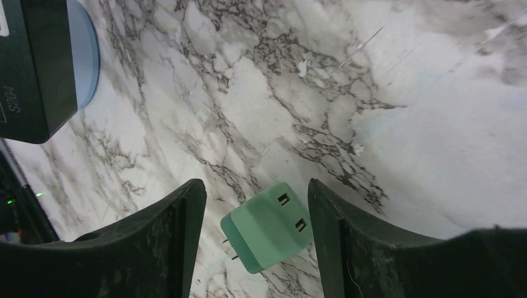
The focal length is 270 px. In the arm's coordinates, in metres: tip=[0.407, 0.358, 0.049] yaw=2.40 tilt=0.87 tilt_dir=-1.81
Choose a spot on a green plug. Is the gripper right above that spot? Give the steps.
Green plug: pixel (266, 226)
Spot straight below the gripper: (280, 174)
Offset right in the image ≈ 0.003 m
Offset up in the image ≈ -0.026 m
Image right, in the arm's axes = (cos(yaw), sin(yaw)) = (cos(2.40), sin(2.40)) = (-0.737, 0.675)
Image up, in the arm's axes = (-sin(yaw), cos(yaw)) = (-0.675, -0.737)
Move = offset right × image right + offset up × image up = 0.003 × (-0.737, 0.675) + (-0.026) × (-0.675, -0.737) = (0.015, 0.021) m
New position = tip + move = (0.407, 0.358) + (0.015, 0.021) = (0.422, 0.379) m
Distance to move = √(0.015² + 0.021²) = 0.026 m
Lined up (within 0.02 m)? 0.026 ≥ 0.02, so no
